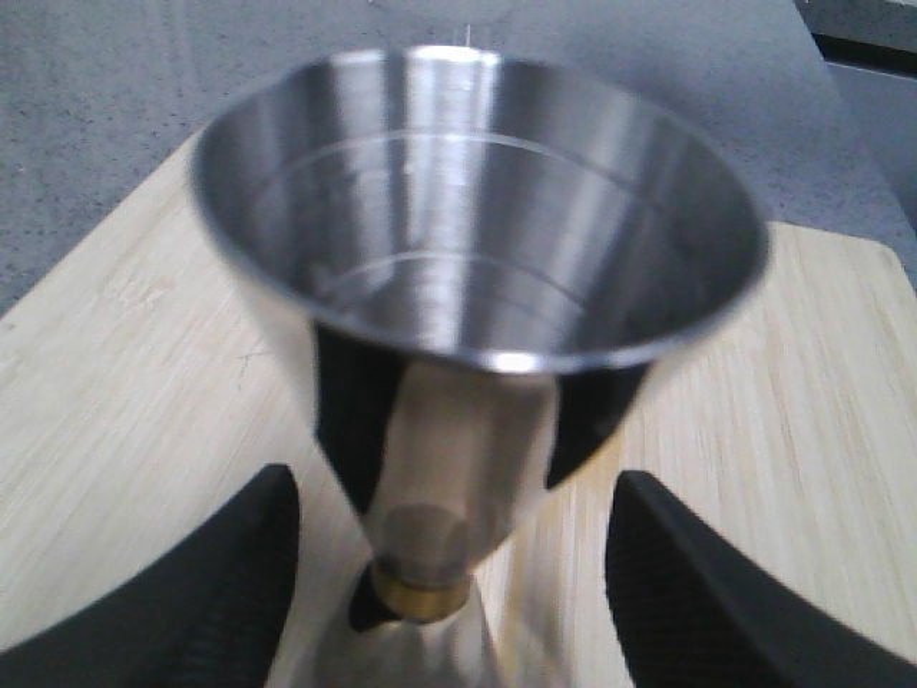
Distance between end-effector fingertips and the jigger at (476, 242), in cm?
5.3 centimetres
